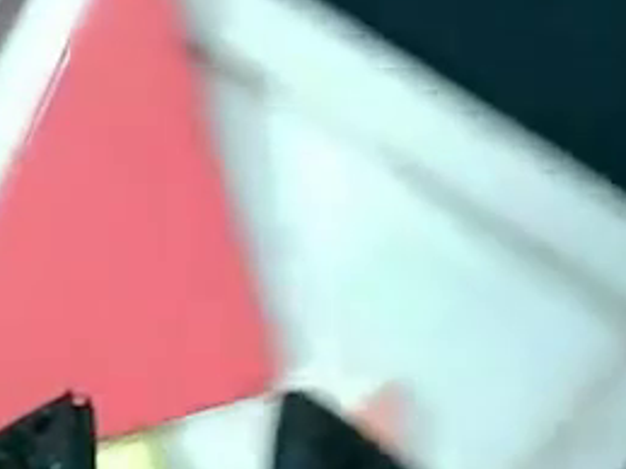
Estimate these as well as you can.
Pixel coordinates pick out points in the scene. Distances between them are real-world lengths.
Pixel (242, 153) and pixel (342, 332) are 3.1 centimeters apart.
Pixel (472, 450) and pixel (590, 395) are 1.9 centimeters apart.
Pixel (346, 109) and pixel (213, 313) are 3.6 centimeters apart.
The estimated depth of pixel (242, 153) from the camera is 15.8 centimeters.
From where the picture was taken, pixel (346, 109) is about 15.5 centimeters away.
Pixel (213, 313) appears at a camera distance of 16.3 centimeters.
